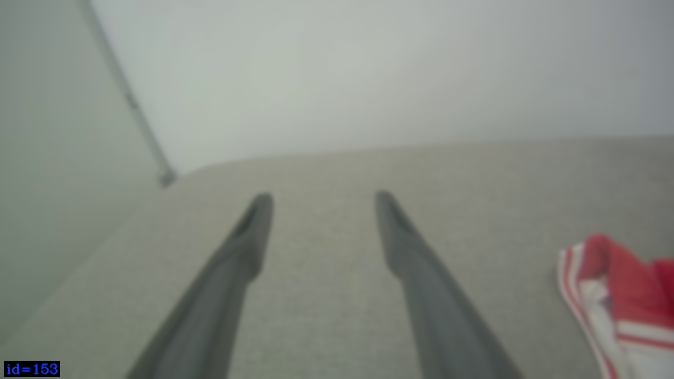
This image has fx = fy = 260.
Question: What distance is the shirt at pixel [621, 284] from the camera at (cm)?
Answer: 15.8 centimetres

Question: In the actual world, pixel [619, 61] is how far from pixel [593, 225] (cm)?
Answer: 53.0 centimetres

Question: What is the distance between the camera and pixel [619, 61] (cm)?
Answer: 51.1 centimetres

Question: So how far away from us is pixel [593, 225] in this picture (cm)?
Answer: 24.3 centimetres

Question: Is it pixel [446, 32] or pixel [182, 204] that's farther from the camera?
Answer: pixel [446, 32]

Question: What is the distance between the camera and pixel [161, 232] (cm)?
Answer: 33.0 centimetres

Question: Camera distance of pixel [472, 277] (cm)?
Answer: 21.5 centimetres

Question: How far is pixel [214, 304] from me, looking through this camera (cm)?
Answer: 6.4 centimetres

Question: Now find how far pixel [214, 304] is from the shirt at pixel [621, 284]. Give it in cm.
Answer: 23.9 centimetres

